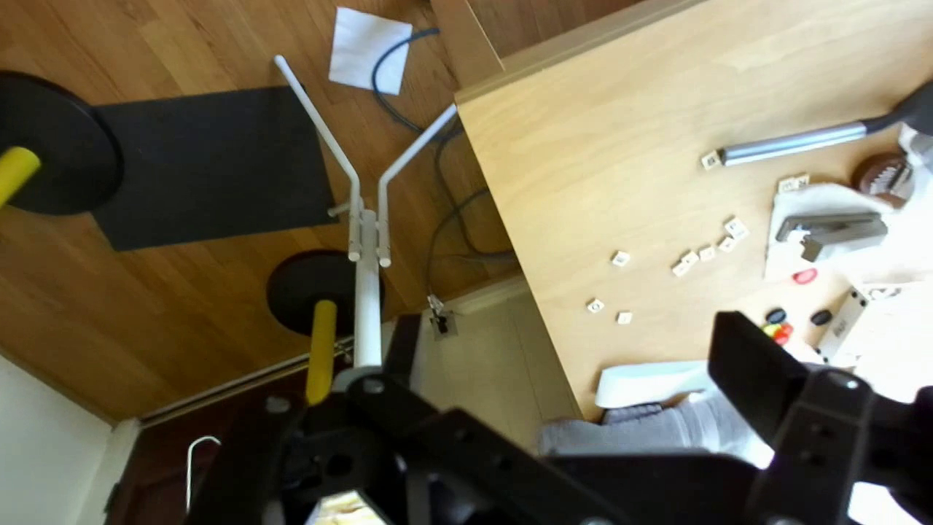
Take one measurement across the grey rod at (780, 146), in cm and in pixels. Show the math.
Physical size ≈ 16.4 cm
Edges: (720, 158), (867, 129)
Size in the image = √((867 - 720)² + (158 - 129)²) = 150 px
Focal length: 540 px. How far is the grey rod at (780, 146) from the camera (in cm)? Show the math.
Distance = focal length · physical size / size in the image = 540 · 16.4 / 150 = 59.0 cm
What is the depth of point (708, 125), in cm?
61.2
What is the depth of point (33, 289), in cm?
152.8
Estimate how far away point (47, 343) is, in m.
1.654
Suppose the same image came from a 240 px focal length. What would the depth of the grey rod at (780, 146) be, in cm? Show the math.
Distance = focal length · physical size / size in the image = 240 · 16.4 / 150 = 26.2 cm
